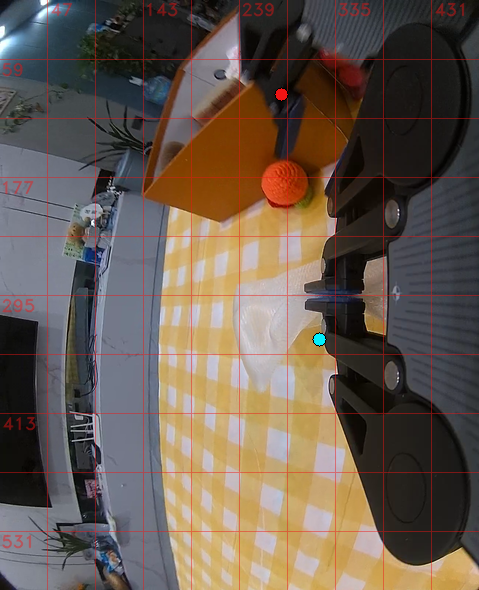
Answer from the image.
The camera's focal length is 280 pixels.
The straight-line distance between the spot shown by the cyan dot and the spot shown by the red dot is 190 millimetres.
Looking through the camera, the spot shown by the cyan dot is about 225 millimetres away.
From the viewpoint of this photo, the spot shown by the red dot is 142 millimetres away.
